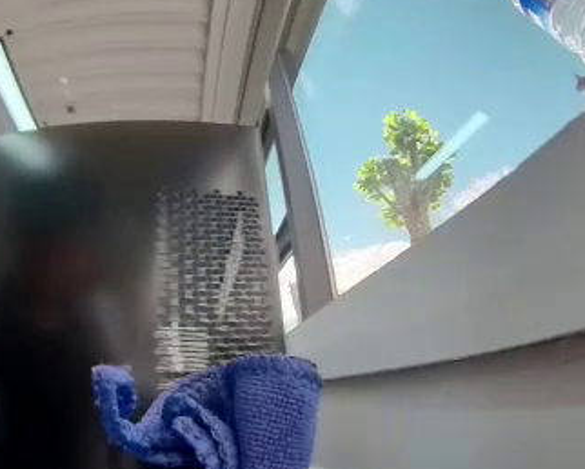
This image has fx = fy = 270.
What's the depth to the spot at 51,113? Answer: 2.218 metres
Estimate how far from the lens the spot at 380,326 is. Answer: 0.247 metres
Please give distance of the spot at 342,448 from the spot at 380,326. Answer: 0.215 metres
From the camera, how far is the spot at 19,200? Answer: 0.121 metres
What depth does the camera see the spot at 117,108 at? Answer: 2.493 metres
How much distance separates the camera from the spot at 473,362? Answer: 0.177 metres
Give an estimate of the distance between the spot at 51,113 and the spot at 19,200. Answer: 3.326 metres
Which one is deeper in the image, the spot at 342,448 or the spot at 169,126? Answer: The spot at 342,448
